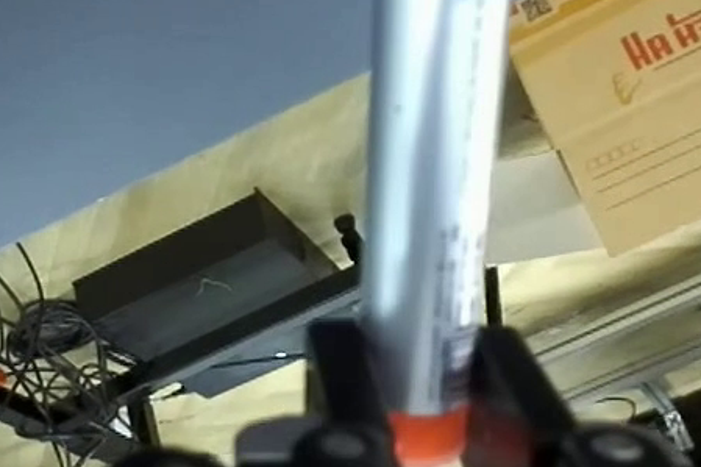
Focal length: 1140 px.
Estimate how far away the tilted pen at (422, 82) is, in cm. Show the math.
True size ~ 1.6 cm
Endpoints: (372, 79), (498, 88)
Size in the image = sqrt((498 - 372)**2 + (88 - 79)**2) = 126 px
Distance from the camera = focal length * true size / size in the image = 1140 * 1.6 / 126 = 14.5 cm
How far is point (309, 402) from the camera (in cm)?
15.3
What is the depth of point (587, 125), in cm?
129.8
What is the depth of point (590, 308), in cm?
241.9
